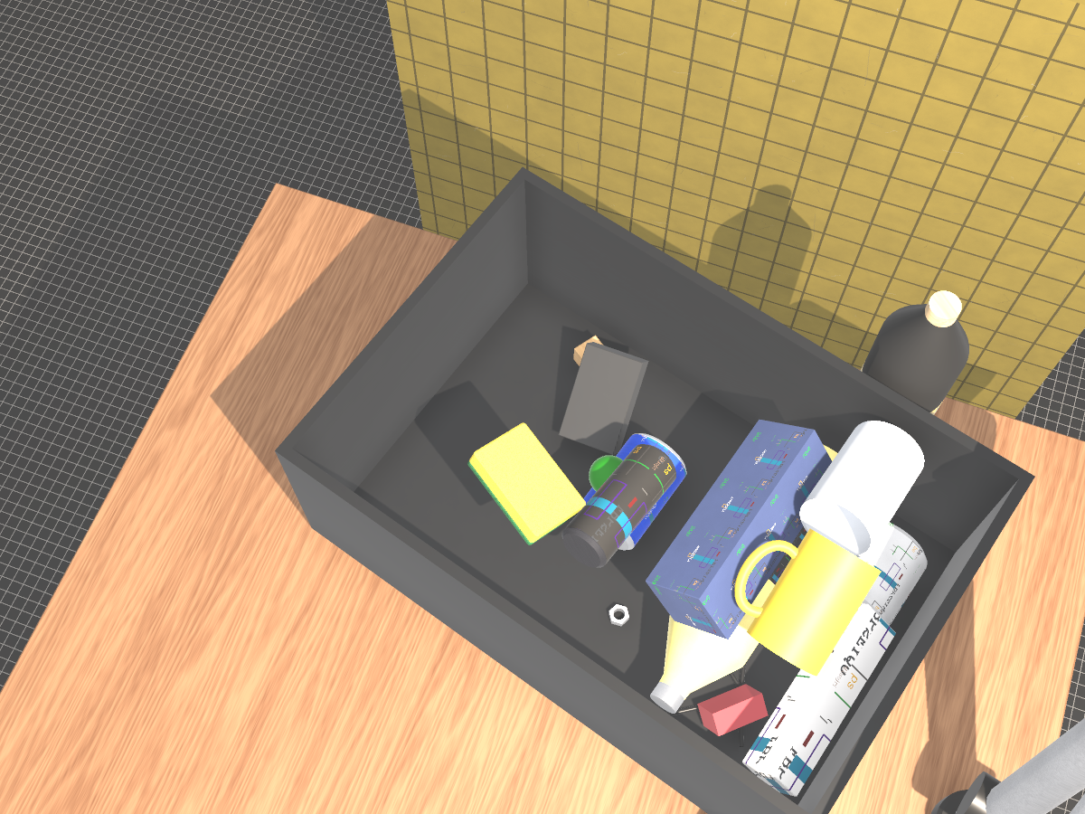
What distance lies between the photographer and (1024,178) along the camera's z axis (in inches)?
67.56

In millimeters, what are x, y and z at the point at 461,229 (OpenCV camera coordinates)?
(-142, -311, 2352)

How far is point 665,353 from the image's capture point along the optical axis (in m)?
1.52

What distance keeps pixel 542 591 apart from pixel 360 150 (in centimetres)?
159.3

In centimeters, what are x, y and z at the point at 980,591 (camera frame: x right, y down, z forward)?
(47.2, 19.9, 144.8)

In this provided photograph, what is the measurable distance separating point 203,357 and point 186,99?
1.47 metres

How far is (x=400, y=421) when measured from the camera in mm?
1499

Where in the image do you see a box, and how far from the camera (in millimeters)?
[740,526], 1270 millimeters

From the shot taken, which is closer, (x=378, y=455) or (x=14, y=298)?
(x=378, y=455)

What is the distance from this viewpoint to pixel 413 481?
1.50 meters

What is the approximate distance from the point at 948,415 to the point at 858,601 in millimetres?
392

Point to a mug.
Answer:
[806,599]

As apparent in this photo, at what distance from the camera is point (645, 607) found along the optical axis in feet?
4.72

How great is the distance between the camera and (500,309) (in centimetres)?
157.6

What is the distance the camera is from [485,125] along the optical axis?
6.709 ft

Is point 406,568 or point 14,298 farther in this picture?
point 14,298

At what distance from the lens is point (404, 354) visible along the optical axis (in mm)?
1395

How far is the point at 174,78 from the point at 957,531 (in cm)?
209.0

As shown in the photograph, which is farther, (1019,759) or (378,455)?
(378,455)
